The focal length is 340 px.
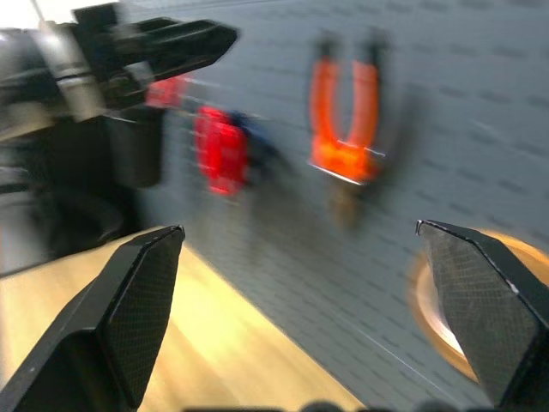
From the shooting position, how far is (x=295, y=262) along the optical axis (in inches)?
17.80

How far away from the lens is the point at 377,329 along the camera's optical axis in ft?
1.201

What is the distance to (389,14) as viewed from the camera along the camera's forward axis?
25.3cm

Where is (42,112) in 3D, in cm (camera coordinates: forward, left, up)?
(20.4, 13.9, 5.8)

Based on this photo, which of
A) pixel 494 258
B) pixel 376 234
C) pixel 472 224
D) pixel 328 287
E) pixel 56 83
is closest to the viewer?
pixel 494 258

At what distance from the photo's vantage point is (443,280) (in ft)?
0.303

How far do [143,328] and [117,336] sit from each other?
11mm

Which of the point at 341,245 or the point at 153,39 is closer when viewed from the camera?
the point at 153,39

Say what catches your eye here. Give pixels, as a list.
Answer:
- pliers (364,107)

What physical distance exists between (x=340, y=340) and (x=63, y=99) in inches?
15.43

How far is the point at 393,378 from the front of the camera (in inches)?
14.42

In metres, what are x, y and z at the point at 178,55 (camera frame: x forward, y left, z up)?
(0.242, 0.066, 0.109)

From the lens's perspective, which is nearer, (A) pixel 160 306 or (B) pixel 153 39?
(A) pixel 160 306

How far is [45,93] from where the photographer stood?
0.200 meters

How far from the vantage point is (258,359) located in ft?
1.446

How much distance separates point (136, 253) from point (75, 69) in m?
0.180

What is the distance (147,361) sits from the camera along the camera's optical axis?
7.8cm

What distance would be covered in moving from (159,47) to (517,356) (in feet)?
0.821
